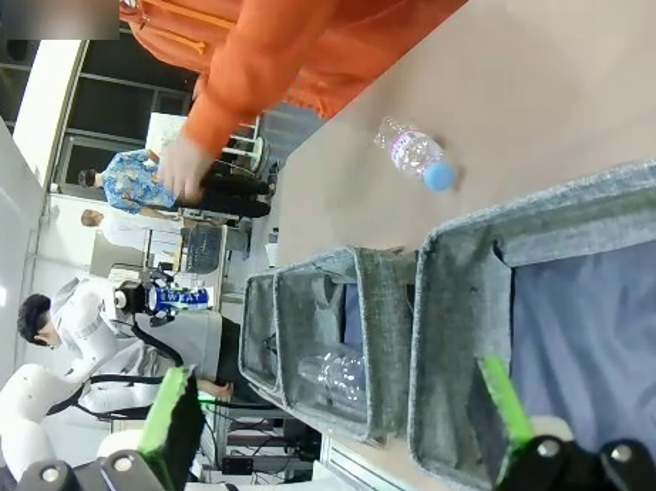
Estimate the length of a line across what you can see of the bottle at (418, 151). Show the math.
Actual size ≈ 5.3 cm
Endpoints: (403, 173), (429, 136)
Size in pixels = √((429 - 403)² + (173 - 136)²) = 45 px
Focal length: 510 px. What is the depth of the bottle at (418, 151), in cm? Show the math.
Distance from the camera = focal length × actual size / size in pixels = 510 × 5.3 / 45 = 60.1 cm
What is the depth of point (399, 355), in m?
0.534
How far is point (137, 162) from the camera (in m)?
4.366
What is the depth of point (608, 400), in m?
0.329
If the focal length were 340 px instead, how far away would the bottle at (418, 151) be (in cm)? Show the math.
Distance from the camera = focal length × actual size / size in pixels = 340 × 5.3 / 45 = 40.0 cm
